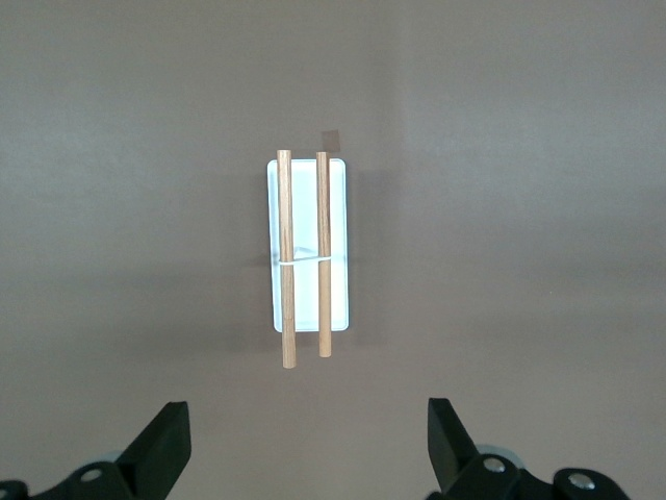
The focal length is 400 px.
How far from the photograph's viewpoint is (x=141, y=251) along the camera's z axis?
22.06 inches

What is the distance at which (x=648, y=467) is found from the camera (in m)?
0.627

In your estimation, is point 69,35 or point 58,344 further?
point 58,344

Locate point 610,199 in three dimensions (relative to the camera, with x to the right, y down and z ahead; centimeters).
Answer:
(39.2, -7.9, 57.2)

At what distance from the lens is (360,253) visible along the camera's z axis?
57.0 cm

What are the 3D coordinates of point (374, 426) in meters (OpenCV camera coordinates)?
(0.057, 0.259, 0.605)

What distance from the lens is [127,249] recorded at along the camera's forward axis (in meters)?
0.559

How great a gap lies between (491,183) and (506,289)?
0.153 m

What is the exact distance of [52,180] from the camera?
544mm

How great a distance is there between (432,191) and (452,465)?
48.0cm

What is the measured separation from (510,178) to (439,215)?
11.1 centimetres

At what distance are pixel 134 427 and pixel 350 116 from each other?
0.548m

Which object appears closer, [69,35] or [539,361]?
[69,35]

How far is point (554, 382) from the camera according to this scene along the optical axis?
1.983 feet

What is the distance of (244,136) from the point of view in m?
0.545

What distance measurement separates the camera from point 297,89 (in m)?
0.539

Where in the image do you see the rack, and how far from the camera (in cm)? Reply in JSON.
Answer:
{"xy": [325, 302], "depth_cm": 47.5}
